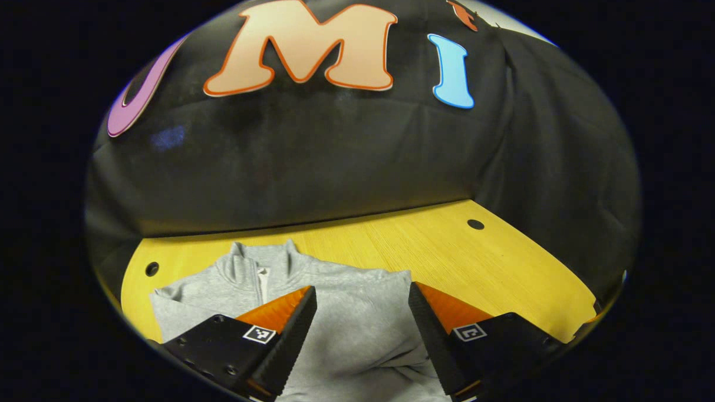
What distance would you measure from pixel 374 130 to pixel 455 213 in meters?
0.362

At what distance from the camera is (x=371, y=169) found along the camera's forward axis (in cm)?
40.4

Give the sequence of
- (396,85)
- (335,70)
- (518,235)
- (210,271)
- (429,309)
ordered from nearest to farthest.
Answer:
(429,309) → (210,271) → (335,70) → (396,85) → (518,235)

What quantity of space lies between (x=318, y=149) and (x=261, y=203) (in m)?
0.168

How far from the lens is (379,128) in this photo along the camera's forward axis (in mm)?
366

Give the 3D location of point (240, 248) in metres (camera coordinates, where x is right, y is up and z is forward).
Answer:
(-0.233, -0.104, 0.310)

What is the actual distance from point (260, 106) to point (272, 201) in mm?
211

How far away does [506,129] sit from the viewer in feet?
1.440

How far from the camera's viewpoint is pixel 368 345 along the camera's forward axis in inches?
6.67

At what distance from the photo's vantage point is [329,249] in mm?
354

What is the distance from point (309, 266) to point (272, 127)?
286mm

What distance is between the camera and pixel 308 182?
373 mm

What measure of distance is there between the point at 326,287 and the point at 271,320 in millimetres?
195

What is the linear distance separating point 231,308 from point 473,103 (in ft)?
2.391

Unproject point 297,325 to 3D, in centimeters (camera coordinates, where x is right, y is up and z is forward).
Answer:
(-3.6, -8.4, 8.5)

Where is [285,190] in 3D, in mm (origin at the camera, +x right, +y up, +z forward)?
(-143, 24, 356)

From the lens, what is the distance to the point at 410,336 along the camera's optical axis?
18.1 centimetres

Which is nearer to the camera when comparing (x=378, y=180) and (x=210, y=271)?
(x=210, y=271)

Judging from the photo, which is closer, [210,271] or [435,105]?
[210,271]

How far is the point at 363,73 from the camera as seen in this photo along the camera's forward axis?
0.951 ft

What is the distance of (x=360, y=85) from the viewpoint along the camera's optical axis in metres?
0.304

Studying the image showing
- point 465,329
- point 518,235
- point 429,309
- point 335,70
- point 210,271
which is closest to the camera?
point 465,329

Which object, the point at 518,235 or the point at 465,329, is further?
the point at 518,235
